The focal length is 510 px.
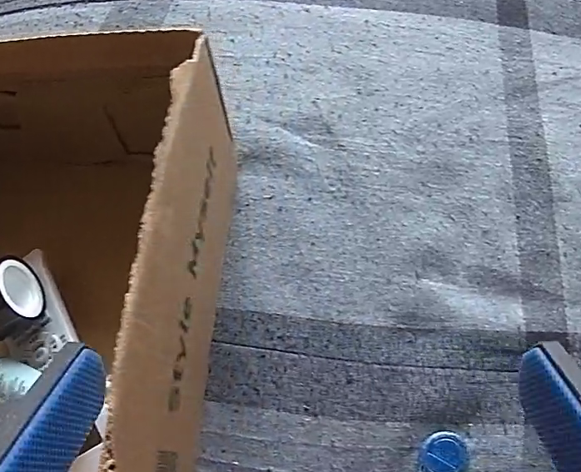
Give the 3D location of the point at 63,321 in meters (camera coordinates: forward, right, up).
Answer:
(0.267, -0.127, -0.049)

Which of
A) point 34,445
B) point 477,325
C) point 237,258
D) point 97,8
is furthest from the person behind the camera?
point 97,8

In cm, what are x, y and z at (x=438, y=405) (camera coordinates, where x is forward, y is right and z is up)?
(26.3, 7.9, -9.4)

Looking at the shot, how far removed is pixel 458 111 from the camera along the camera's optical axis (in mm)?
337

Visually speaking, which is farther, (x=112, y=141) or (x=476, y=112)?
(x=476, y=112)

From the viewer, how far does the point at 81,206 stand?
1.049 feet

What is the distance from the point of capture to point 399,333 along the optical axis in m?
0.28

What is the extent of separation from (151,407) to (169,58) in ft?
0.54

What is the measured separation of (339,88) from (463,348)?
194 mm

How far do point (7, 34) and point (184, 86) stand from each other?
31.3 centimetres

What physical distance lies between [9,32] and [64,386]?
1.405 feet

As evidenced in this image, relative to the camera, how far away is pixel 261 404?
10.54 inches

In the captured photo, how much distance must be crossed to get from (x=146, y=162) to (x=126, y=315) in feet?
0.58

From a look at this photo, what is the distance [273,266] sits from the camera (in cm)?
29.9

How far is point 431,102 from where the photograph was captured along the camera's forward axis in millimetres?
341

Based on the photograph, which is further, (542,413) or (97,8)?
(97,8)

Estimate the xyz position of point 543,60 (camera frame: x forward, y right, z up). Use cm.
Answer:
(35.4, 20.0, 13.7)

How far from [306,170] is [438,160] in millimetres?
86

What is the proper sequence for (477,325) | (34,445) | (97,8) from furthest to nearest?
(97,8)
(477,325)
(34,445)

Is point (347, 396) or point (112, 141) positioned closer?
point (347, 396)

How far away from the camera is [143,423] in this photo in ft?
0.59

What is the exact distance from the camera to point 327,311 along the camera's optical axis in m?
0.29

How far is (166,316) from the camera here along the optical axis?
20.3 centimetres
